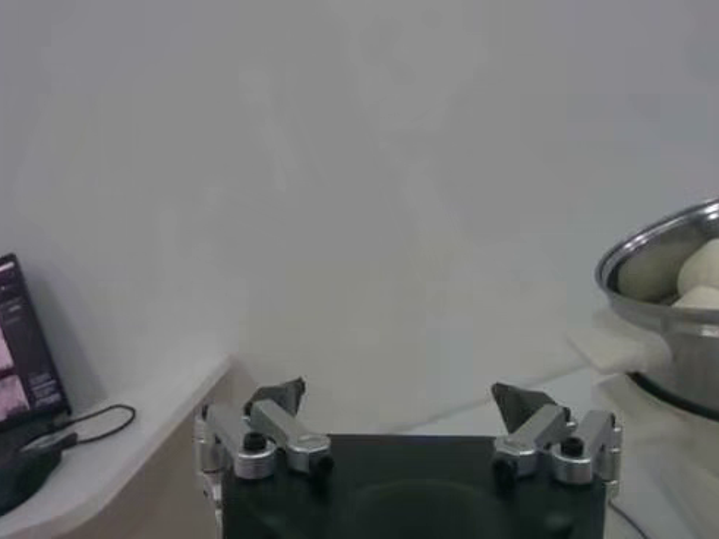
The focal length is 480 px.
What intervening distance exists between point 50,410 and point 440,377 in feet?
1.888

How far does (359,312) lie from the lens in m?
0.703

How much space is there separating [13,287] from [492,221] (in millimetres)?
698

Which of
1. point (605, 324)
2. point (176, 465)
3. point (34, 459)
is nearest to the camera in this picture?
point (605, 324)

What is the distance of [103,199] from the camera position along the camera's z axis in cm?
71.5

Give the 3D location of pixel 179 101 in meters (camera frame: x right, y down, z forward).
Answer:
(-0.249, -0.232, 0.678)

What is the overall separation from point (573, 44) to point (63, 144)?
0.718m

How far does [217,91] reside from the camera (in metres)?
0.670

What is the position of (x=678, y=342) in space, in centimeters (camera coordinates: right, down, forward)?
(19.9, 4.5, 28.8)

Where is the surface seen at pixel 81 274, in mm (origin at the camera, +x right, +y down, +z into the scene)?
(-417, 8, 738)

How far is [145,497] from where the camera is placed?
79.3cm

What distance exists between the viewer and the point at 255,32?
65.1 cm

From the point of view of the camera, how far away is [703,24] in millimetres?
589

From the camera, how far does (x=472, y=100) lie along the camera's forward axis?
2.084 feet

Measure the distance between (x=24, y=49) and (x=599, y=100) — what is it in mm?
793

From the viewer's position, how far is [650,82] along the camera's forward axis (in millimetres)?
608

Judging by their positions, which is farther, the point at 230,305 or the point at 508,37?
the point at 230,305

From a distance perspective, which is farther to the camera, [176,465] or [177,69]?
[176,465]

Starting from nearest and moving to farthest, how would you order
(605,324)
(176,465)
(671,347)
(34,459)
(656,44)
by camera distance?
(671,347), (605,324), (34,459), (656,44), (176,465)

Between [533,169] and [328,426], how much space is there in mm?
481

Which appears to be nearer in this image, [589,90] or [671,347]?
[671,347]

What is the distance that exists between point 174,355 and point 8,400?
0.251 meters

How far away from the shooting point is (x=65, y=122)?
2.301ft
